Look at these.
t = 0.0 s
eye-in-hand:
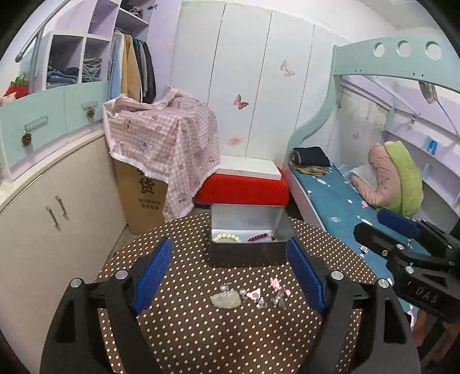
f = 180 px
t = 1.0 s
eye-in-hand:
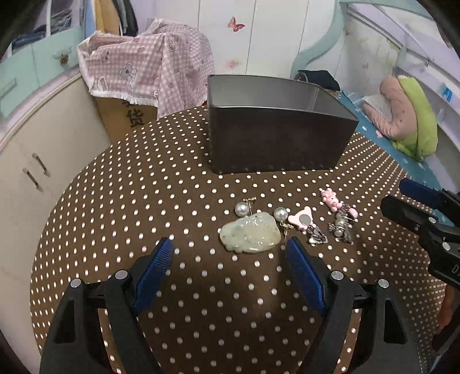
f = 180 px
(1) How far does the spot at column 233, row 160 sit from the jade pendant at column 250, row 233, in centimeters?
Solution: About 6.7 cm, straight-line.
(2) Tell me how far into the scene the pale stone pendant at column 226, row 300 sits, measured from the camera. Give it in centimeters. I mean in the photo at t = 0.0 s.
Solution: Estimated at 22.8 cm.
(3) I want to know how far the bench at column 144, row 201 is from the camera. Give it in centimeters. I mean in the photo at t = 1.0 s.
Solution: Looks like 14.3 cm.
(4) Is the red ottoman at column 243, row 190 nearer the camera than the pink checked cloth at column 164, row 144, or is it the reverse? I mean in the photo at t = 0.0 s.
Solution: That would be the pink checked cloth.
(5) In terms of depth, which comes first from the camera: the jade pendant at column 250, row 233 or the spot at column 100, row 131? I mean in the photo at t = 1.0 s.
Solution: The closer one is the jade pendant at column 250, row 233.
